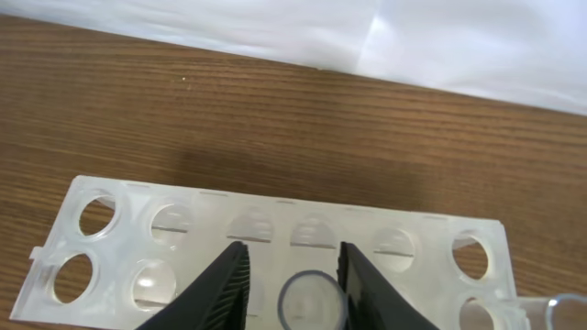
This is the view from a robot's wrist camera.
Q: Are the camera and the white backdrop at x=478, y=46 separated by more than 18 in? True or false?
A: false
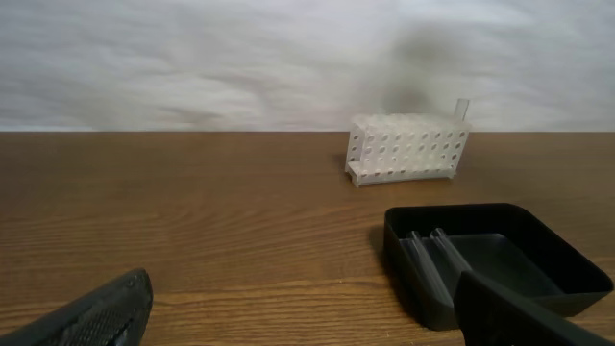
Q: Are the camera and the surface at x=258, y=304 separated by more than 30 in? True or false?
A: false
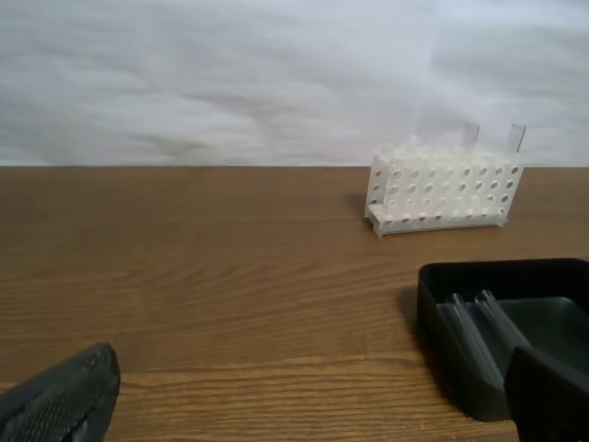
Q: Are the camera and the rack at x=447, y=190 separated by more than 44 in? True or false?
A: false
